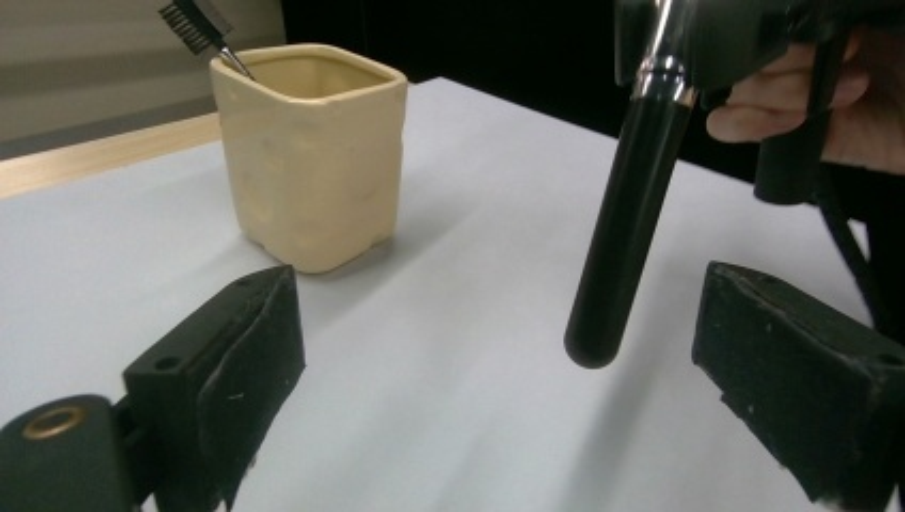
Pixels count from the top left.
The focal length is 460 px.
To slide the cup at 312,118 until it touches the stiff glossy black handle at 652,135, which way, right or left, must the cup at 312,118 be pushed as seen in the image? Right
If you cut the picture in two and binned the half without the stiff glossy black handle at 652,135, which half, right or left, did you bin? Left
